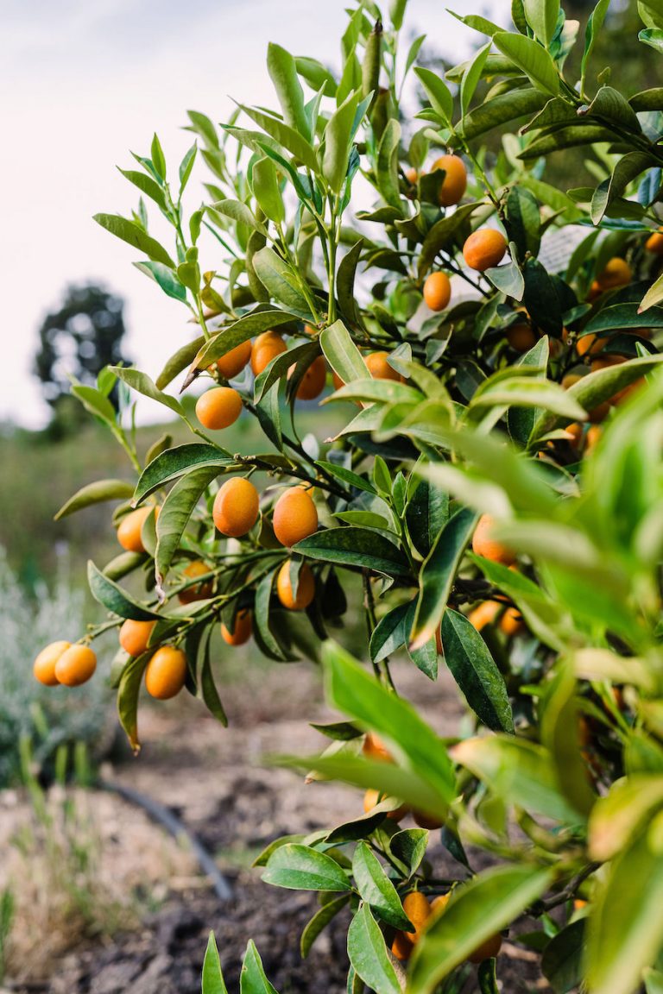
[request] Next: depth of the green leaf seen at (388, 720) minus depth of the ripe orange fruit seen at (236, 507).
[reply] -8.5 inches
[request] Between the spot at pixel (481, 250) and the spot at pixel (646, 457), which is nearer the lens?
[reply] The spot at pixel (646, 457)
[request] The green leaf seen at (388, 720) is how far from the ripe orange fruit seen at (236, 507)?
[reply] 9.6 inches
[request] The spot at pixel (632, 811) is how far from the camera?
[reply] 14.3 inches
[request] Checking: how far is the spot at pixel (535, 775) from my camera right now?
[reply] 15.4 inches
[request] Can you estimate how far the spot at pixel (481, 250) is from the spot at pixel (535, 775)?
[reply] 14.4 inches
